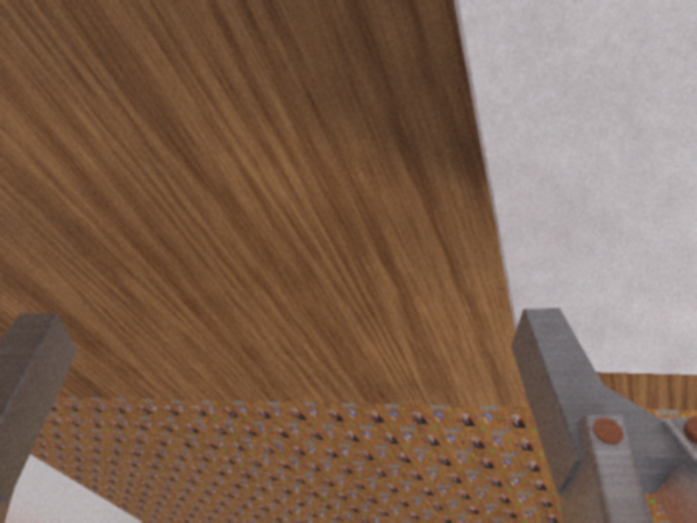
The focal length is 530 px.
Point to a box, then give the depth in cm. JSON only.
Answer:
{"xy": [594, 168], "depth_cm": 9.2}

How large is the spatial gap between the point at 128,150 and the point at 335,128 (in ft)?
0.306

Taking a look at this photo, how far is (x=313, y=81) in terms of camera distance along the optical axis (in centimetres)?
17.6

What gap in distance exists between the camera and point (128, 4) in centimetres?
17.2

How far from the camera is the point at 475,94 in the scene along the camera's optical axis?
3.44 inches

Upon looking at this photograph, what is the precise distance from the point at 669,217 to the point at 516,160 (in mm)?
30

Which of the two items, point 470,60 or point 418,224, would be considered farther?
point 418,224

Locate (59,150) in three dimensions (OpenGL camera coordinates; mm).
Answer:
(-126, 48, -231)

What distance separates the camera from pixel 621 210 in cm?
9.7

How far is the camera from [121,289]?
304mm

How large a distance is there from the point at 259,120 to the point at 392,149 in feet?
0.164

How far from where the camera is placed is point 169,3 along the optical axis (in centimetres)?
16.8

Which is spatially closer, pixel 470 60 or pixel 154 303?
pixel 470 60

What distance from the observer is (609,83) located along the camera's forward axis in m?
0.081

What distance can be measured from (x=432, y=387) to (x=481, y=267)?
0.106 meters

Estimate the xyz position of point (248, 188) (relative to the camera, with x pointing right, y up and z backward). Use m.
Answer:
(-0.042, 0.030, -0.220)

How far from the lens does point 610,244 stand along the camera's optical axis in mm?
104

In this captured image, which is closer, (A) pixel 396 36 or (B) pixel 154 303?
(A) pixel 396 36
